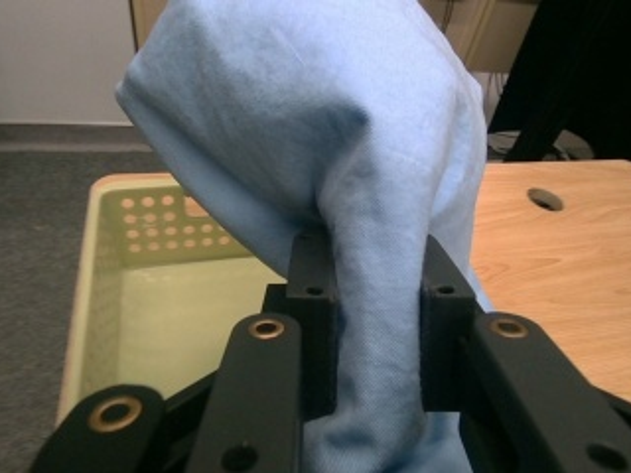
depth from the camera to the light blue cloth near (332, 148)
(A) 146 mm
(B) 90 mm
B
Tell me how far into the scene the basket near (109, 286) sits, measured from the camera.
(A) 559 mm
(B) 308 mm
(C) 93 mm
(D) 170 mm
B
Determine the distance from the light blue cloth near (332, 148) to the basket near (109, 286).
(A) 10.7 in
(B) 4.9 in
A
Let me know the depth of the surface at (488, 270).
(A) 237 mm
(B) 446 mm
B
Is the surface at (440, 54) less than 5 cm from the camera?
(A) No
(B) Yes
A
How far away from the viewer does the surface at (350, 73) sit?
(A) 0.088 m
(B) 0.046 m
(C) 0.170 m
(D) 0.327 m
A
